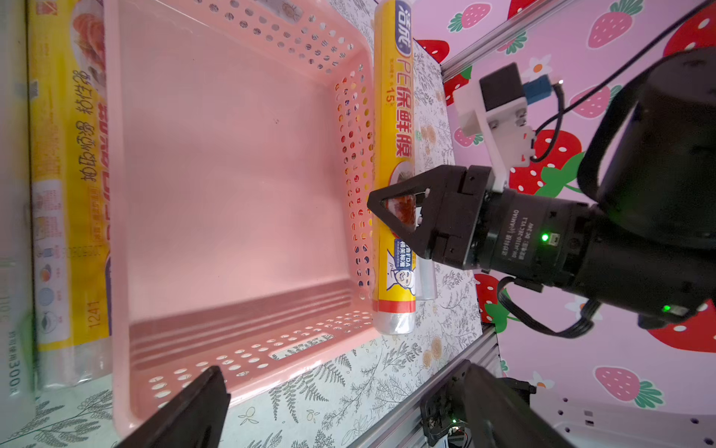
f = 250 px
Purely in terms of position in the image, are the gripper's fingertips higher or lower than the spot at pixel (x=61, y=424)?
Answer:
higher
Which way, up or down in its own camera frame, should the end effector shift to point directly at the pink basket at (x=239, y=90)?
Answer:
up
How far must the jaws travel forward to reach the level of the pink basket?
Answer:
10.0 inches
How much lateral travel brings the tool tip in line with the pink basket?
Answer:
left by 4.9 inches
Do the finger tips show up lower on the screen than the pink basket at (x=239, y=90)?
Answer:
yes
